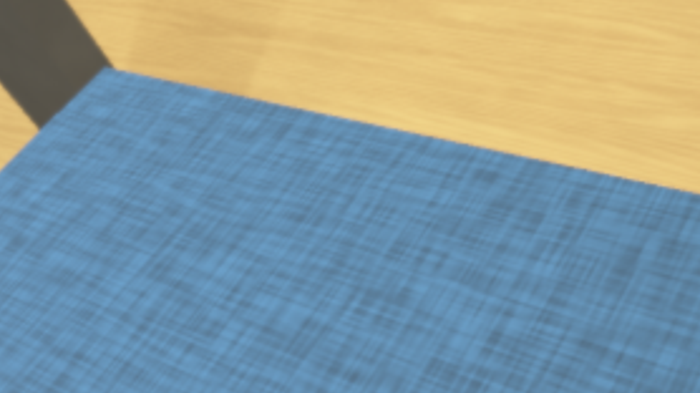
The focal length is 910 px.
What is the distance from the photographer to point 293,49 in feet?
5.795

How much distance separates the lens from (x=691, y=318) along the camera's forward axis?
0.823ft

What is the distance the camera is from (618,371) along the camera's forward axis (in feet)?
0.814

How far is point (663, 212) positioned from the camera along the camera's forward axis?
0.921 ft
